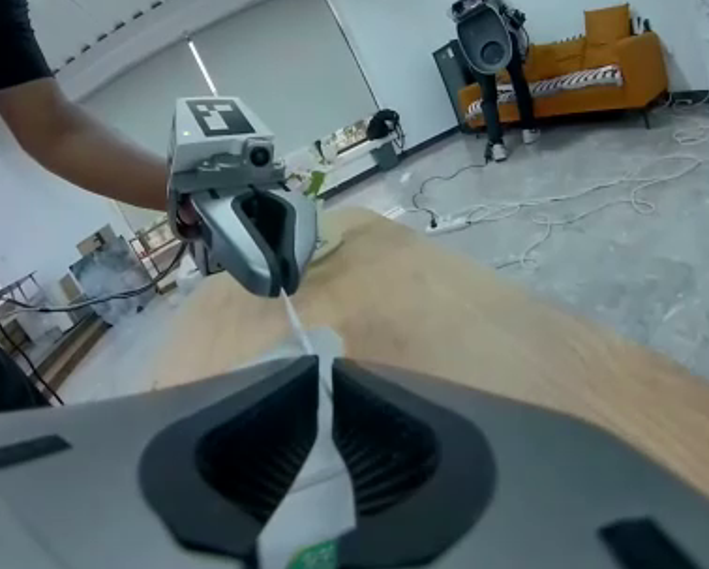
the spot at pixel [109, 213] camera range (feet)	8.8
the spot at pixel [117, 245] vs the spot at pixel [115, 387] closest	spot at pixel [115, 387]
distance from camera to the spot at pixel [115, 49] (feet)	5.8
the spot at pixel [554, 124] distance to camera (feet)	6.3
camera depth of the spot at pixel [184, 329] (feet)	1.6
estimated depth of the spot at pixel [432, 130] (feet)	10.7
